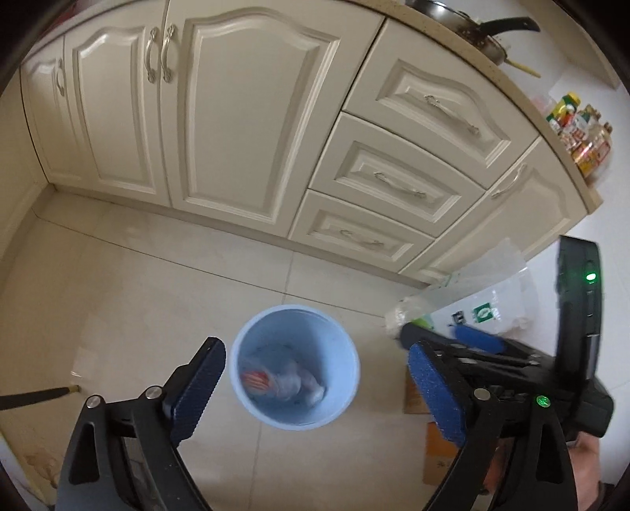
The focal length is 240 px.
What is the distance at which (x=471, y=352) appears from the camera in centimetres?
11.5

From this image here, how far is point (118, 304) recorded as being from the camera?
0.566 meters

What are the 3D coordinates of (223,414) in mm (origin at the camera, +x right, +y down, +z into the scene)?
(-239, 373, 532)

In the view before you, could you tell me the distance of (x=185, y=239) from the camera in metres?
0.733

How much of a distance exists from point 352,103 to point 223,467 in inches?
34.97

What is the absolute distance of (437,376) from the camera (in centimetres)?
7.9

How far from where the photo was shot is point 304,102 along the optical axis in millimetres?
406

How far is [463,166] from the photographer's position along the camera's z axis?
0.455 m

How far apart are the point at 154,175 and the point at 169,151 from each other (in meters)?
0.128

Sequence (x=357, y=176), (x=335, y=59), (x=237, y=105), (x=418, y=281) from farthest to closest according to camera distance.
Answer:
(x=418, y=281) → (x=357, y=176) → (x=237, y=105) → (x=335, y=59)

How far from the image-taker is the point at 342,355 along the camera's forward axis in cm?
53.3

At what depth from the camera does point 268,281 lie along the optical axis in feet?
2.489

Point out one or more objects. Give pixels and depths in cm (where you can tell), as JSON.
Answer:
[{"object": "dark table leg", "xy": [36, 397]}, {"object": "light blue trash bin", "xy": [347, 346], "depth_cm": 51.8}]

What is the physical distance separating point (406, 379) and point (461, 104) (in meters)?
0.790

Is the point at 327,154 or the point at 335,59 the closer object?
the point at 335,59

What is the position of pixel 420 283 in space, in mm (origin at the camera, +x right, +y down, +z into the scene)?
(420, 53, 937)

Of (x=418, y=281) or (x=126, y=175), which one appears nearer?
(x=126, y=175)
